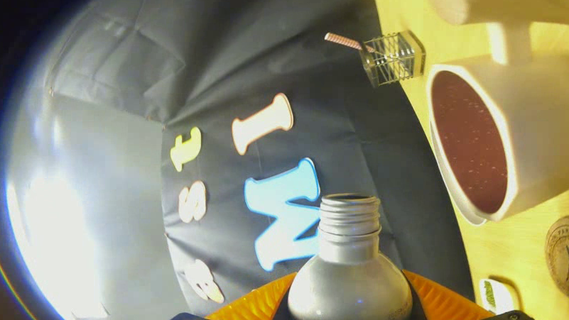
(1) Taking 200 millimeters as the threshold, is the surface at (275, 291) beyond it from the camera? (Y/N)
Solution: N.
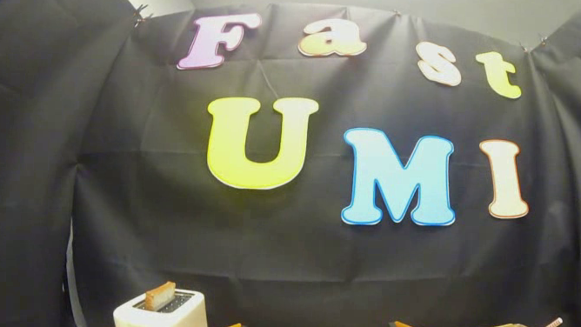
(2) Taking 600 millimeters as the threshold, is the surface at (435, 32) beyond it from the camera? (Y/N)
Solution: Y.
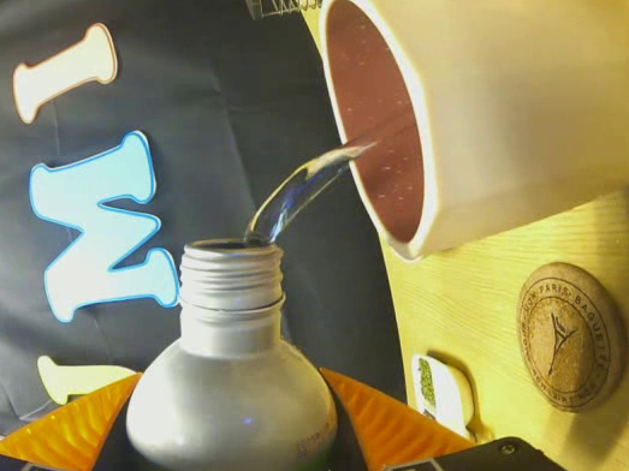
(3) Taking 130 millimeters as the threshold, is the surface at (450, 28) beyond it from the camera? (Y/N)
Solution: N.
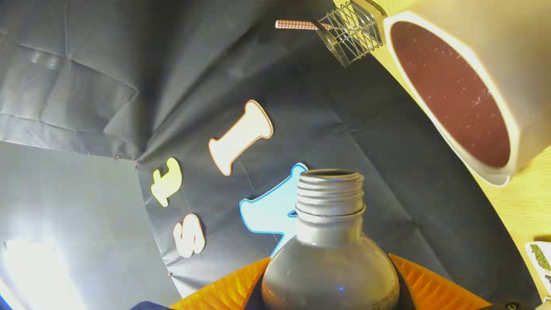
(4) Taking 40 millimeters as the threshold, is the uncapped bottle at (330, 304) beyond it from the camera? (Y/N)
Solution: Y.
